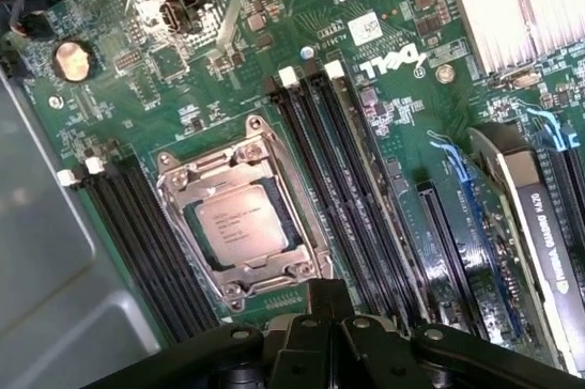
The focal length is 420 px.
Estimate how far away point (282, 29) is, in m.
0.201
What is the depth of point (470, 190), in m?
0.195
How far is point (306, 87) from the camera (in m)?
0.198
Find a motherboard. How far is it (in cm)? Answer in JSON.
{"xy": [332, 89], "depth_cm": 19.6}
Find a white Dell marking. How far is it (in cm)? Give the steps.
Position in the image: (408, 55)
Opposite edges: (367, 61), (424, 61)
Size in the image = 424 - 367 = 57 px
Real size: about 2.6 cm
Distance from the camera = focal length * real size / size in the image = 420 * 2.6 / 57 = 19.2 cm
